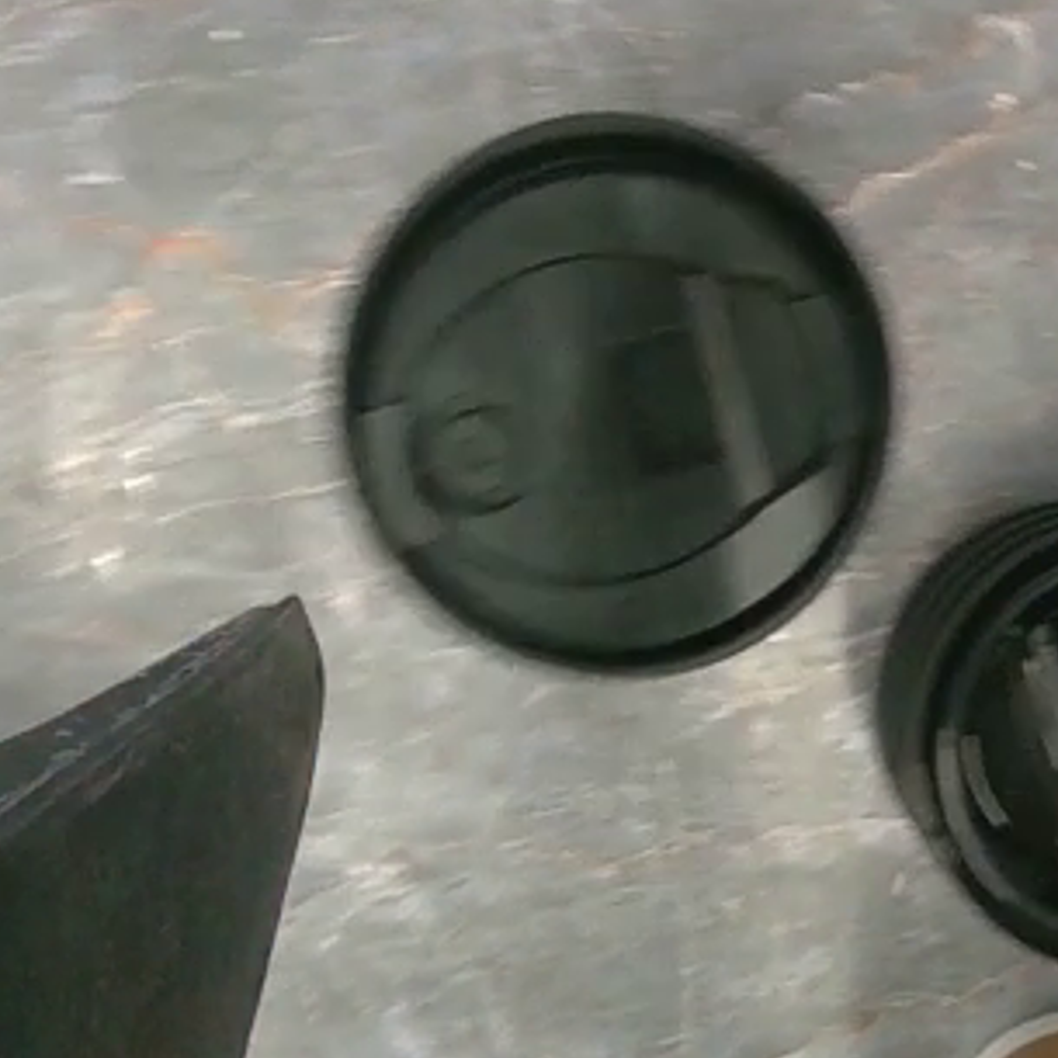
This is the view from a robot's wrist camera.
(1) The black sip lid at pixel [615, 348]: how wide? Answer in a sentence.
Solution: The real-world width of the black sip lid at pixel [615, 348] is close to 8.1 centimetres.
